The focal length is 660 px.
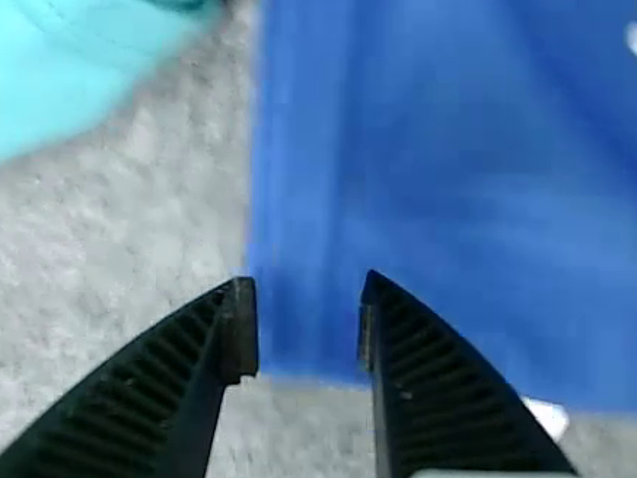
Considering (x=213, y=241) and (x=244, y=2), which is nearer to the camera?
(x=244, y=2)

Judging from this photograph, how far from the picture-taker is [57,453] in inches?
3.38

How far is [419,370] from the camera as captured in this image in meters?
0.104

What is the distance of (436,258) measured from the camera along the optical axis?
0.504 ft

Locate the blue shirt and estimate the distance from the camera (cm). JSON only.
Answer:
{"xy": [486, 111], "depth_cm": 14.7}

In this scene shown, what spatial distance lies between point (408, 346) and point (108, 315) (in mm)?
99

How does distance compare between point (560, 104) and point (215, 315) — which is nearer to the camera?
point (215, 315)

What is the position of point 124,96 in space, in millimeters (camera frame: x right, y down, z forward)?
(-44, -32, 148)

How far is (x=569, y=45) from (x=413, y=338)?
0.074 m

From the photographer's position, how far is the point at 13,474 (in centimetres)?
8.2

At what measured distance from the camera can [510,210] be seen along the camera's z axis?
15.3 cm

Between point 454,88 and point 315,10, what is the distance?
0.113 feet

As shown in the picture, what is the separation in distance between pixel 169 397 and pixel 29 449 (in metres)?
0.020

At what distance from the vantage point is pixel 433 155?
0.149 metres

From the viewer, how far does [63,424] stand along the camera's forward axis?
91 millimetres

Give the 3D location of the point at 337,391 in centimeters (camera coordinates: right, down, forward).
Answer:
(0.5, 4.4, 19.6)

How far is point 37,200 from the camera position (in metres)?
0.159
